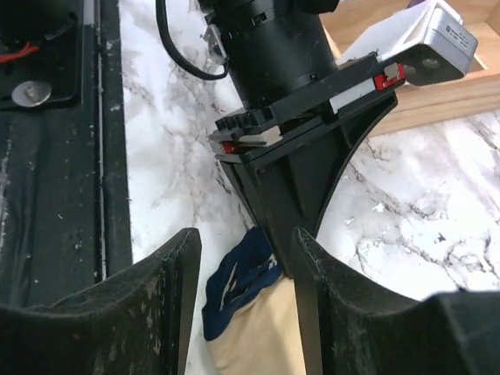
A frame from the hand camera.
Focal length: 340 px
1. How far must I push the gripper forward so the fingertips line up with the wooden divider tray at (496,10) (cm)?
28.2
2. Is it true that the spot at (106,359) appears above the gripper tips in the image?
no
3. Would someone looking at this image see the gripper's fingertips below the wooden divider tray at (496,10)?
yes
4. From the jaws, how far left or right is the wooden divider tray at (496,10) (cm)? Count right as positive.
24.9
